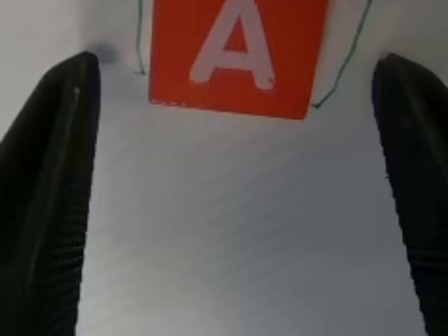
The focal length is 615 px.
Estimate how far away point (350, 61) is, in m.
0.122
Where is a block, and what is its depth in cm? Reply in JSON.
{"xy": [238, 25], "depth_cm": 10.5}
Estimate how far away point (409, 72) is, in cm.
11.4
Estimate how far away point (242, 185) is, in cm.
13.8
